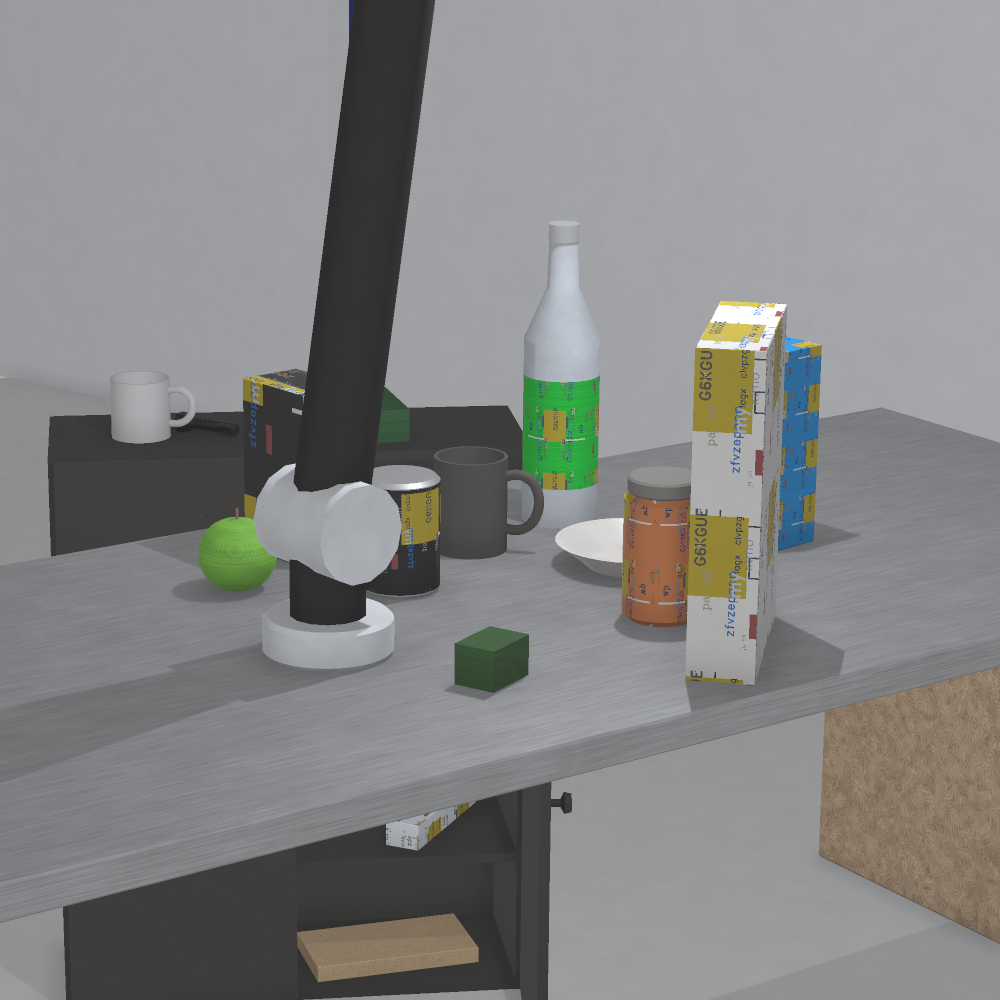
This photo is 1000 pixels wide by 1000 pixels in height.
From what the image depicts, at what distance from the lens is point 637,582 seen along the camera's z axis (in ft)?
8.339

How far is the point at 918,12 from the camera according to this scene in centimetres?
564.2

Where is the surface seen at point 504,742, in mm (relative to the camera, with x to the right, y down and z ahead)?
(4, 193, 2268)

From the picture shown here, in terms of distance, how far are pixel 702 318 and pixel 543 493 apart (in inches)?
130.52

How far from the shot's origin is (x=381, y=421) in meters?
3.791

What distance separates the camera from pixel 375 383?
2.404m

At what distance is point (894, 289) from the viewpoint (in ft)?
19.057

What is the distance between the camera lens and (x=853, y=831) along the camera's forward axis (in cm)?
438.3

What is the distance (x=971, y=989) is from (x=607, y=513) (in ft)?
4.634

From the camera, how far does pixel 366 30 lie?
7.708 feet

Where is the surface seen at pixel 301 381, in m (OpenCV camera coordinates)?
(-0.189, -0.113, 2.717)

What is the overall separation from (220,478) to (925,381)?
2433mm

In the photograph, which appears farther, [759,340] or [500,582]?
[500,582]

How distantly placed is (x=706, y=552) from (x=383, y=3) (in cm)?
52.5

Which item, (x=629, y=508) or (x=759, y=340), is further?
(x=629, y=508)

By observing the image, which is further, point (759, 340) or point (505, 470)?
point (505, 470)

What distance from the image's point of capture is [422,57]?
2365mm

